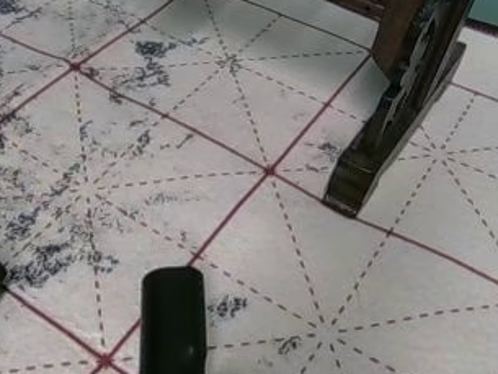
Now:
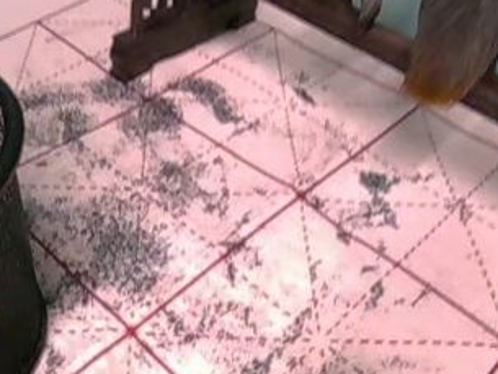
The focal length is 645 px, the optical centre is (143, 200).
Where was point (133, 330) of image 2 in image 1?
out of view
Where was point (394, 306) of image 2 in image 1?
[160, 150]
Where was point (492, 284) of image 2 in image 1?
[254, 122]
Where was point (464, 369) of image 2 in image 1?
[223, 196]
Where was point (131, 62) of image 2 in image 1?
out of view
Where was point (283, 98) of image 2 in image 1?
out of view
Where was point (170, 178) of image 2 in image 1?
out of view
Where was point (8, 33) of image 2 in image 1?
out of view
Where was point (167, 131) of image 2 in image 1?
out of view
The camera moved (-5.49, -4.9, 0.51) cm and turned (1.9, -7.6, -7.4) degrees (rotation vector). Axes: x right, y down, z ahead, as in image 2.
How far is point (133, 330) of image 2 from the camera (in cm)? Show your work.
Match in image 1: out of view, so can't triangulate
Depth by eye ≈ 24.3 cm
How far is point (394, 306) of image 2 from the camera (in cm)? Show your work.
Match in image 1: (160, 150)
Lens distortion: small
Corrected for the turn = (160, 150) rotated by (-1.9, 7.6, 7.4) degrees = (251, 179)
Shift in x = 251 − 394 = -143 px
Pixels from centre = 251 − 143 = 108 px
Depth = (focal length × move right − pixels from centre × move ahead) / shift = (645 × (-5.49) − 108 × 0.51) / (-143) = (-3541.05 − 55.08) / (-143) = -3596.13 / (-143) = 25.1 cm
